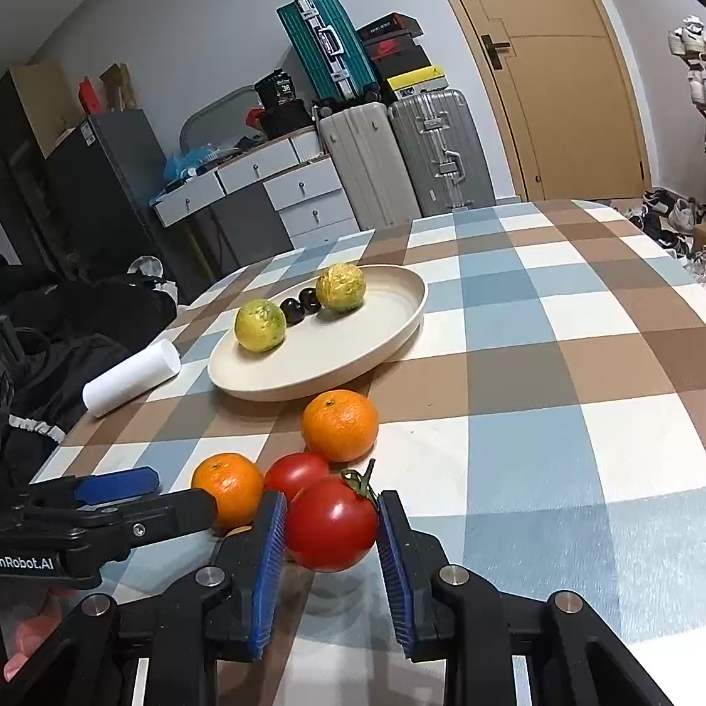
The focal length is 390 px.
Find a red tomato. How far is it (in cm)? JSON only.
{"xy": [330, 523], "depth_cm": 10.6}
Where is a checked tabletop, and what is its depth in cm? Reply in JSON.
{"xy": [594, 365], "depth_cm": 19.2}
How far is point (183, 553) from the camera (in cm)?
20.2
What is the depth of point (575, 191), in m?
1.680
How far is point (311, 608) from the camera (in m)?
0.151
